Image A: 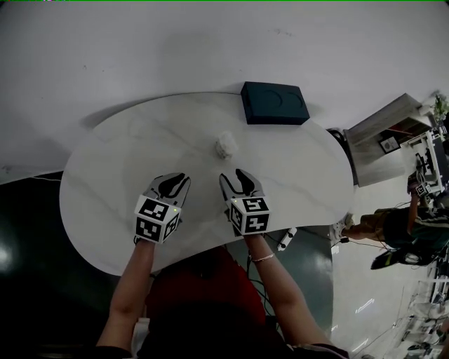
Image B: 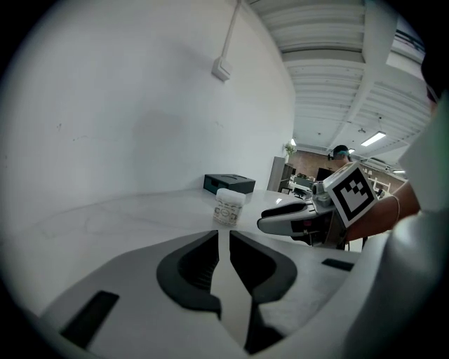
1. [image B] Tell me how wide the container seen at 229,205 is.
Probably around 6.0 centimetres.
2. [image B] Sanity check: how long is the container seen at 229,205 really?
9.0 centimetres.
